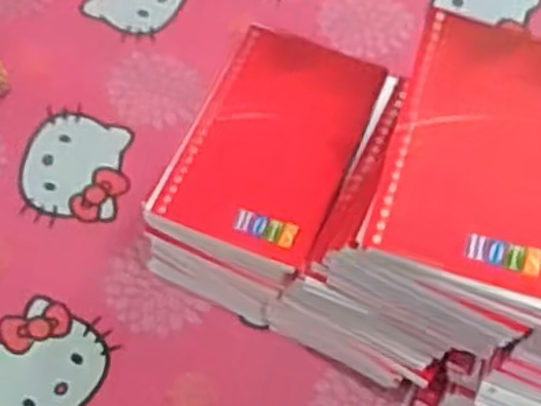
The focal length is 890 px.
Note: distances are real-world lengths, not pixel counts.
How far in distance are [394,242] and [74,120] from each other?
306 millimetres

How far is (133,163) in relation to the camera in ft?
1.942

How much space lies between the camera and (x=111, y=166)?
0.590 metres

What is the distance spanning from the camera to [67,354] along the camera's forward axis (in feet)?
1.705

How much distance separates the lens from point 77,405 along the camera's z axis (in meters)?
0.506

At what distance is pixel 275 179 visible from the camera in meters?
0.454

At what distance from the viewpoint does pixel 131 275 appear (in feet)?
1.800

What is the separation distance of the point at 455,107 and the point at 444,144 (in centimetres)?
2.1

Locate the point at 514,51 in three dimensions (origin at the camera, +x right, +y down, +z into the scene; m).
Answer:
(0.111, -0.069, 0.430)

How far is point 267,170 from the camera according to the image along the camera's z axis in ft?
1.499

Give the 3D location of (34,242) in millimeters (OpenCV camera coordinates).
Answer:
(-151, 25, 559)

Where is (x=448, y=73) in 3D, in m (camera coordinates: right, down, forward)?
(0.079, -0.058, 0.416)

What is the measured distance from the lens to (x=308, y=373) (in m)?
0.521

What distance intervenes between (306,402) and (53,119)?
0.258 meters

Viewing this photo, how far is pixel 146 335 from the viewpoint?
0.531 metres

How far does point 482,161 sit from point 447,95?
35 mm

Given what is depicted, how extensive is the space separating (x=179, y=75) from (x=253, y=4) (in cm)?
8.4

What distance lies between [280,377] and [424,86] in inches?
7.76
